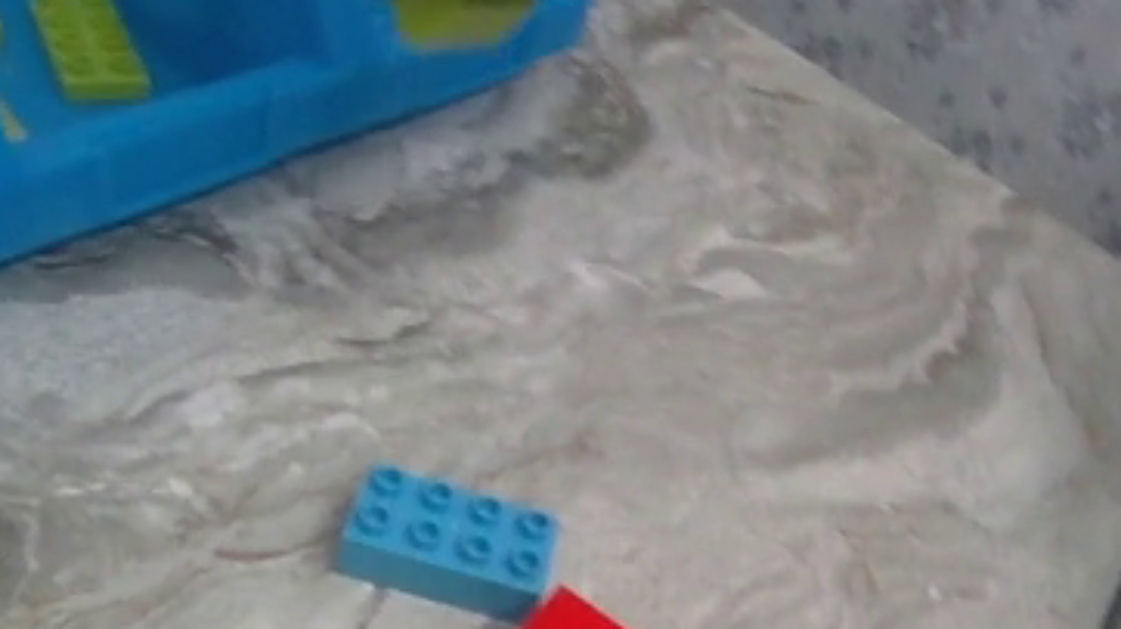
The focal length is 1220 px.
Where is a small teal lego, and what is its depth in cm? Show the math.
Position in the image: (428, 540)
Opposite edges: (350, 514), (549, 574)
Size in pixels = sqrt((549 - 350)**2 + (574 - 514)**2) = 208 px
Actual size ~ 6.3 cm
Depth = focal length * actual size / size in pixels = 1220 * 6.3 / 208 = 37.0 cm
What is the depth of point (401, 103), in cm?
51.9
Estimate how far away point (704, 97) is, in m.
0.657
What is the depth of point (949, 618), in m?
0.454
